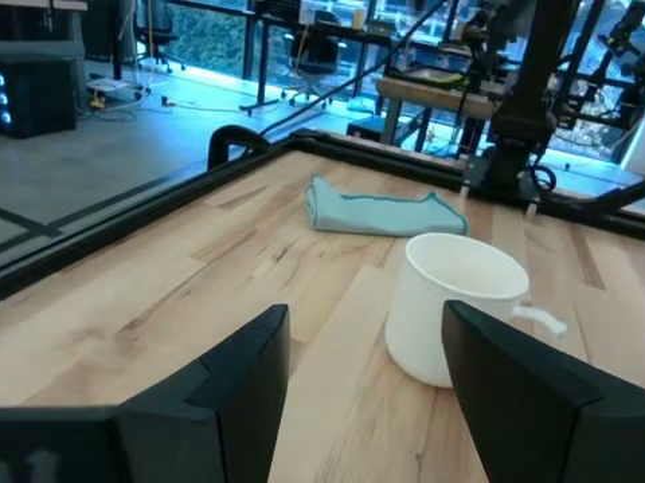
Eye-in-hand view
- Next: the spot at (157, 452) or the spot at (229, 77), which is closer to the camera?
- The spot at (157, 452) is closer.
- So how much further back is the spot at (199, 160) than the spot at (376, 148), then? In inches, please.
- Something like 81.9 inches.
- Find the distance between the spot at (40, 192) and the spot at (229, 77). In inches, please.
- Looks like 119.2 inches.
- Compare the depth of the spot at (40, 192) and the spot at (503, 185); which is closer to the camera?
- The spot at (503, 185) sits closer.
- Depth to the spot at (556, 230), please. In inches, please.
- About 25.6 inches from the camera.
